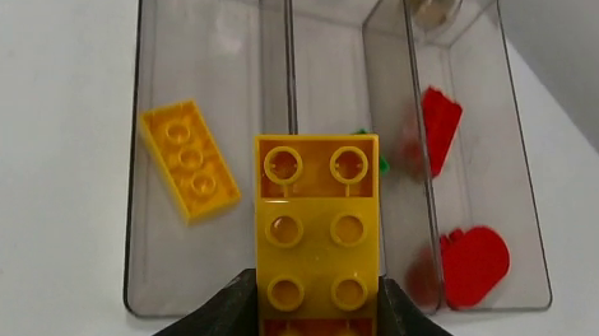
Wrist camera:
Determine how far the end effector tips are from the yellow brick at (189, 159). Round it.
15 cm
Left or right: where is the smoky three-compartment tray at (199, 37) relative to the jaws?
Left
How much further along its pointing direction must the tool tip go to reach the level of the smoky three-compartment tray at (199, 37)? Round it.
21 cm
